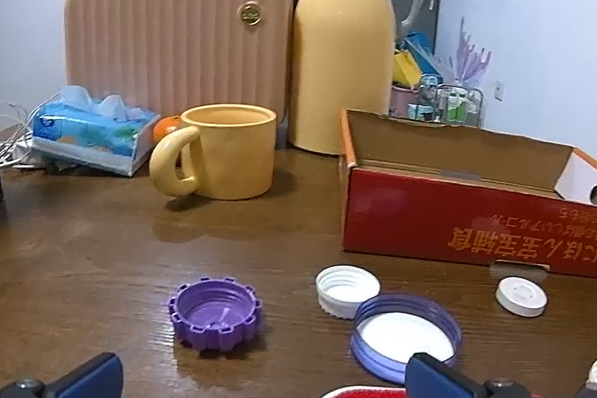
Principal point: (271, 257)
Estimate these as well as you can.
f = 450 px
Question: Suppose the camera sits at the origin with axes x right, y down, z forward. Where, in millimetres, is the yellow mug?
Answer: (-39, -94, 411)

